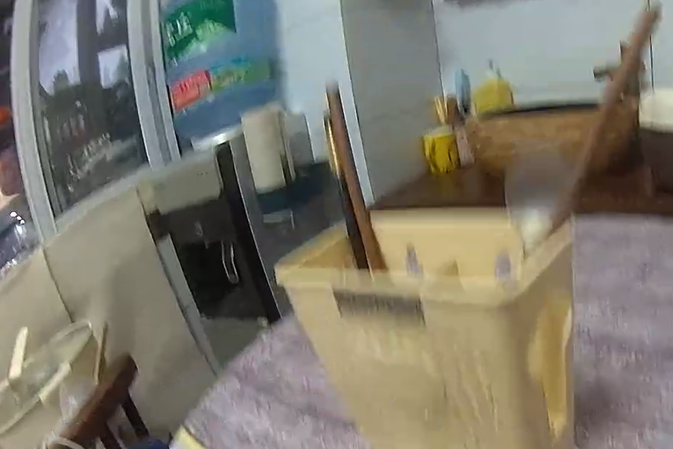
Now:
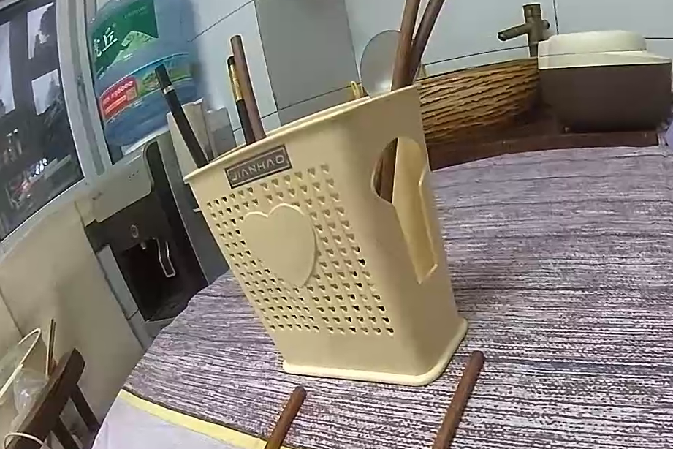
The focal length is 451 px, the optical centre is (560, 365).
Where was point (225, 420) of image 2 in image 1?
out of view
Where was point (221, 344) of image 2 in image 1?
[300, 413]
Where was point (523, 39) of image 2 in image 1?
[618, 79]
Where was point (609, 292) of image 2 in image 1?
out of view
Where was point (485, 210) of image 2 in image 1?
[589, 299]
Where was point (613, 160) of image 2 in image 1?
out of view
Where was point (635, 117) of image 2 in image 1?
out of view
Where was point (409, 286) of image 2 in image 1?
out of view
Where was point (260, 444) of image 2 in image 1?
out of view
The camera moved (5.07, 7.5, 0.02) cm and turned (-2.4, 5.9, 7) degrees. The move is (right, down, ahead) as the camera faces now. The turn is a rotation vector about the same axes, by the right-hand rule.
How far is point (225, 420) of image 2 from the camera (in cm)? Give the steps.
In image 1: out of view, so can't triangulate
Depth ≈ 24.3 cm
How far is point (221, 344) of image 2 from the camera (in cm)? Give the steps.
In image 1: (300, 413)
Lens distortion: too large to triangulate
Depth ≈ 31.4 cm
